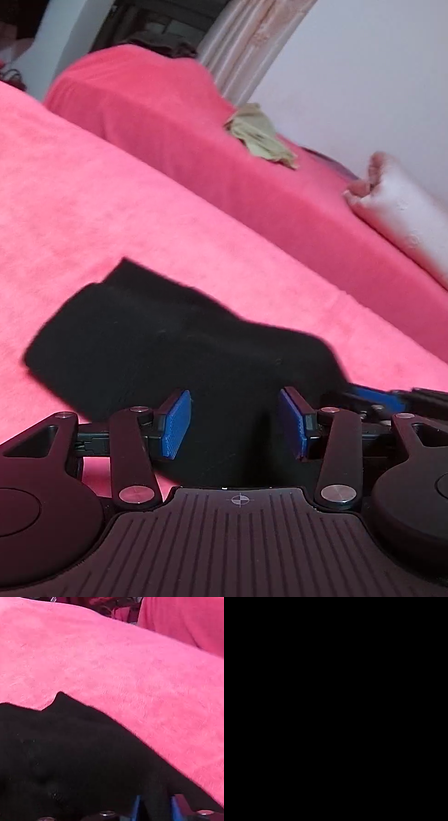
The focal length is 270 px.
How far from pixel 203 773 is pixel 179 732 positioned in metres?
0.053

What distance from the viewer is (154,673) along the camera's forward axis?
1.129 feet

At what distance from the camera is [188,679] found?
323 mm

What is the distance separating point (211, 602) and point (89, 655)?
0.535 meters

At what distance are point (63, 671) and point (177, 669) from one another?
0.160 meters

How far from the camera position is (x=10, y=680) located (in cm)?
41.7

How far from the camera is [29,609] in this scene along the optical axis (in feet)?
1.836

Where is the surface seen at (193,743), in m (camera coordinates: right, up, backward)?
(0.073, -0.031, -0.242)

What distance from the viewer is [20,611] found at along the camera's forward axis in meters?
0.551

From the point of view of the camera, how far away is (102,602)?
5.789 feet

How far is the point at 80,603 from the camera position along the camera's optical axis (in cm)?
163.5

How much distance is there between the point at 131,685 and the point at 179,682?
0.183 ft

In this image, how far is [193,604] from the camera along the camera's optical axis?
0.815 meters

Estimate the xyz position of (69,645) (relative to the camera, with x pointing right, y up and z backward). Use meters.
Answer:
(-0.074, 0.108, -0.461)

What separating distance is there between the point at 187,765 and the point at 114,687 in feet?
0.482

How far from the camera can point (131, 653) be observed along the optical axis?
15.70 inches

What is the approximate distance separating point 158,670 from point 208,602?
1.812 feet

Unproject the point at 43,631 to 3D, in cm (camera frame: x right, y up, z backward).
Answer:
(-13.5, 15.1, -51.6)
